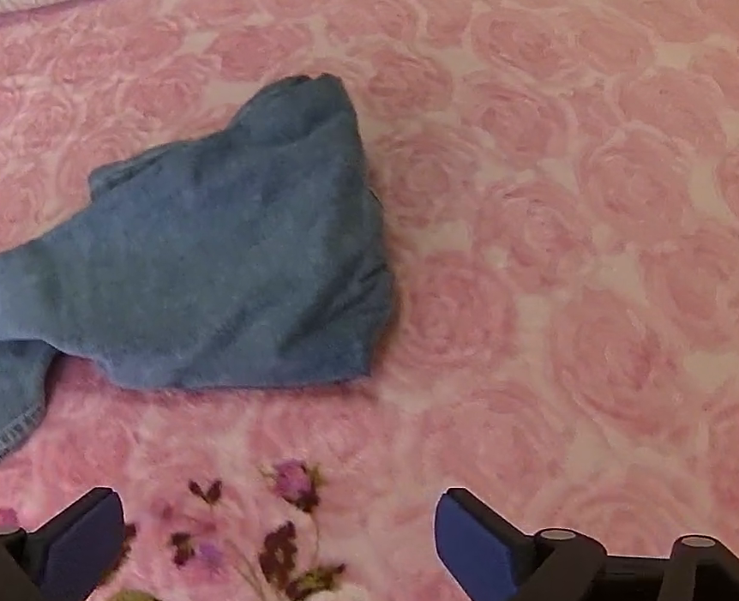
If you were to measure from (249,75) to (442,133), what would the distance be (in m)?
0.257

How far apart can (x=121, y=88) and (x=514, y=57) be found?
49.8 cm

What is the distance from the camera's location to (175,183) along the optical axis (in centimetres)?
51.8

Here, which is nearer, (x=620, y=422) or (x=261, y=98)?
(x=620, y=422)

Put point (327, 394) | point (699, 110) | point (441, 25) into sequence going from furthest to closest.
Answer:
point (441, 25) > point (699, 110) > point (327, 394)

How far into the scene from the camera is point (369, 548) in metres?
0.433

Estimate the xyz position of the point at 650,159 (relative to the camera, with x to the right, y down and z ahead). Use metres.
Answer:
(0.286, -0.145, 0.594)

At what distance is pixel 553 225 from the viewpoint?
57.0cm

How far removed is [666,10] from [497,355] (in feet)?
1.803

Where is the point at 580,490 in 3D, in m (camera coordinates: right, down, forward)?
(0.159, 0.135, 0.439)

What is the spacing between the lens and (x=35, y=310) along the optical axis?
51.1 cm

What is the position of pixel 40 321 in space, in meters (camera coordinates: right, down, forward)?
(-0.285, 0.015, 0.504)

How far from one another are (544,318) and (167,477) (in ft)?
1.101

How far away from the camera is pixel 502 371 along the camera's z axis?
0.498m

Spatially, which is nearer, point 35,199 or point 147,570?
point 147,570

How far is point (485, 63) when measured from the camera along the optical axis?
68.9 centimetres

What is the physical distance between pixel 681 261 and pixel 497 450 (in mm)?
247

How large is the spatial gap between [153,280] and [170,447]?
0.142 metres

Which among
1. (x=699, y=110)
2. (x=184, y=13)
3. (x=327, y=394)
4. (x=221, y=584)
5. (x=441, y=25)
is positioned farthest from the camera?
(x=184, y=13)

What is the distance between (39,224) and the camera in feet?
2.188

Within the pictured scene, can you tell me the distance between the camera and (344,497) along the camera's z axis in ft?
1.500

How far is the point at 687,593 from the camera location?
7.4 cm

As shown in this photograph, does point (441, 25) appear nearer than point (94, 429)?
No
